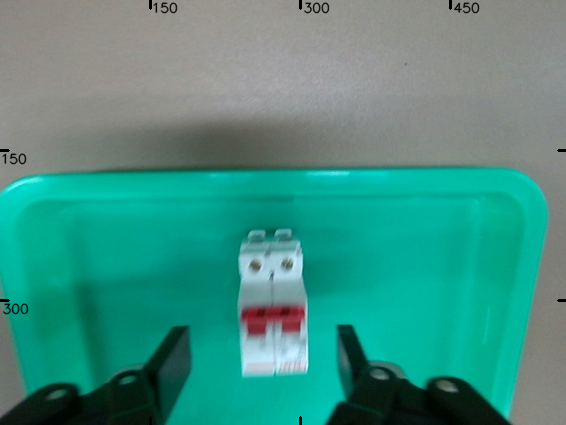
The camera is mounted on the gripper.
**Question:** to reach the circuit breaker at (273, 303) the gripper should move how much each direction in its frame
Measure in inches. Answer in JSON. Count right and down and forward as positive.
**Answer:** {"right_in": 0.2, "down_in": -0.5, "forward_in": 0.4}

